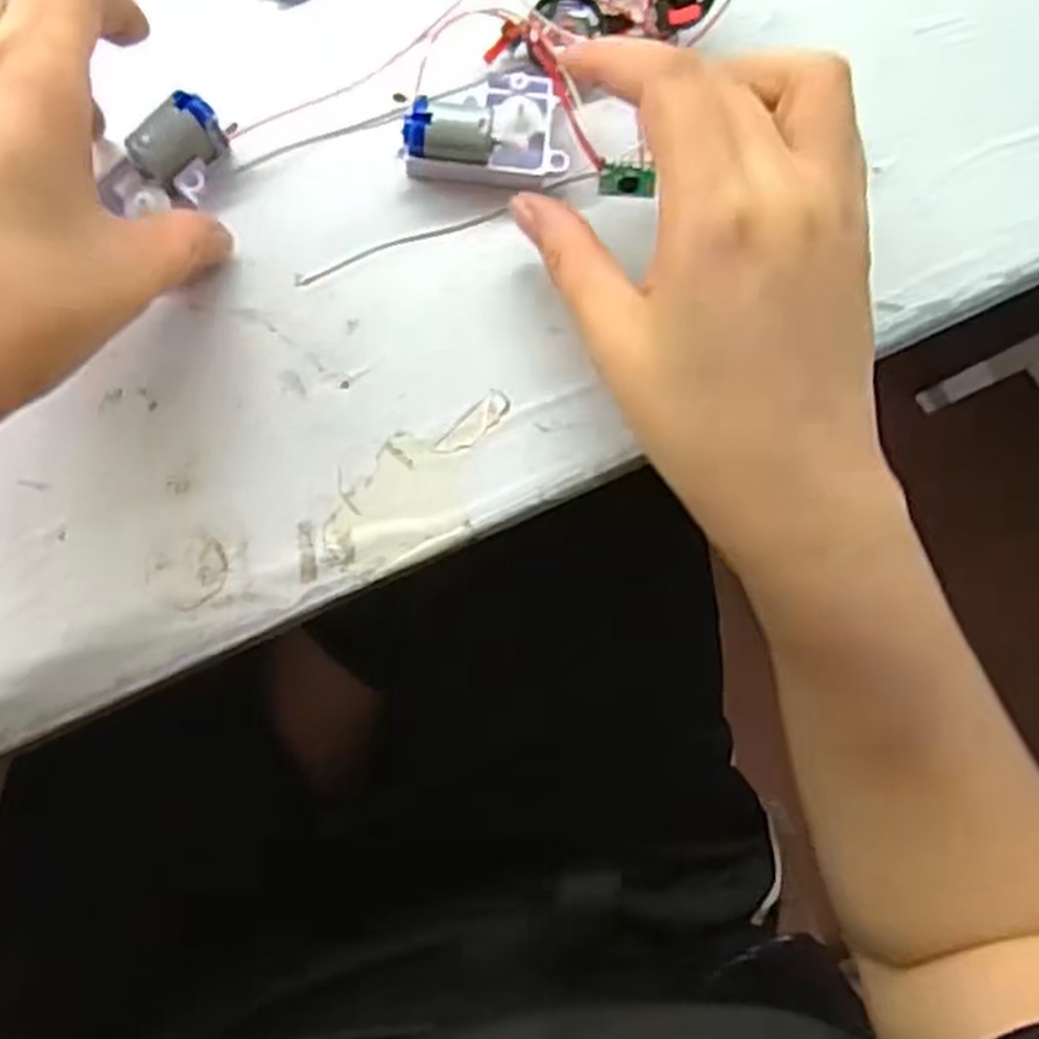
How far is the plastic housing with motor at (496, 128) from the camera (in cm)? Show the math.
Endpoints: (401, 129), (567, 128)
Physical span ≈ 5.3 cm
Span in pixels = sqrt((567 - 401)^2 + (129 - 128)^2) = 166 px
Focal length ≈ 920 px
Depth = focal length * physical span / span in pixels = 920 * 5.3 / 166 = 29.4 cm
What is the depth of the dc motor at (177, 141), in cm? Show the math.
Endpoints: (136, 171), (216, 113)
Physical span ≈ 3.0 cm
Span in pixels = sqrt((216 - 136)^2 + (171 - 113)^2) = 99 px
Depth = focal length * physical span / span in pixels = 920 * 3.0 / 99 = 27.9 cm
